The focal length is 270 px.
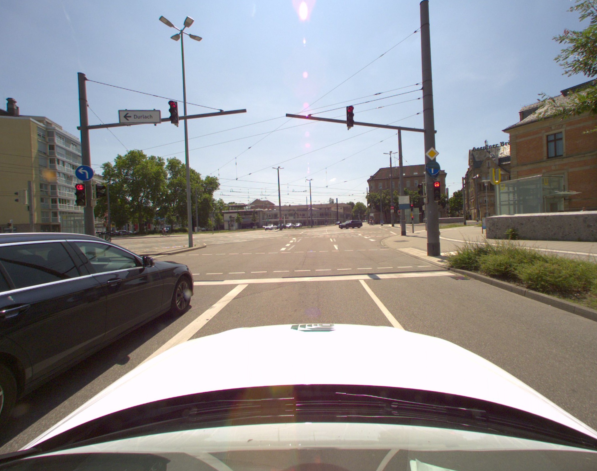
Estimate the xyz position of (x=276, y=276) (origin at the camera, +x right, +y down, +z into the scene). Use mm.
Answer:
(-625, 1172, 7884)

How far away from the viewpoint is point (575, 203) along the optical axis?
2420 cm

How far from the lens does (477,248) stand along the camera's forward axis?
807 cm

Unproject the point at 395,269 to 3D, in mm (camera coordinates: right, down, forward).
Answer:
(3125, 1091, 8495)

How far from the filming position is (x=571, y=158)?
951 inches

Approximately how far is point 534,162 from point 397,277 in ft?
101

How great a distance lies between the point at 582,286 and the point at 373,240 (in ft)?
54.1

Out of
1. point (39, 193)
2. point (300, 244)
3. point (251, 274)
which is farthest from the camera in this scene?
point (39, 193)

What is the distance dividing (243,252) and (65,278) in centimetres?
1265

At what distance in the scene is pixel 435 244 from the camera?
49.8 feet

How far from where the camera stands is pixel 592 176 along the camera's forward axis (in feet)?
75.6

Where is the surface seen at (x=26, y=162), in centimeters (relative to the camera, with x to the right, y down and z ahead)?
(-5044, -1345, 5080)

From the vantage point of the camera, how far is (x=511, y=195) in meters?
21.5

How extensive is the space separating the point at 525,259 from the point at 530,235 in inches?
424

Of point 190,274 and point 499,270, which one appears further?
point 499,270

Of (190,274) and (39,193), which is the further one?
(39,193)

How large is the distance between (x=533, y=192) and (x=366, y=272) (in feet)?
67.8

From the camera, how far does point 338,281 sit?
6.92m

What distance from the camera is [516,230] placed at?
14577 millimetres

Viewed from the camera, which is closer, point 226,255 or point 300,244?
point 226,255

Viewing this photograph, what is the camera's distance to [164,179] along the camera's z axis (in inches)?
2631

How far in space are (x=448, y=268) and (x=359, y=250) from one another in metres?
6.43

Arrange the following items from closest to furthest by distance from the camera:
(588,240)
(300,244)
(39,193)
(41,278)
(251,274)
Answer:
(41,278), (251,274), (588,240), (300,244), (39,193)
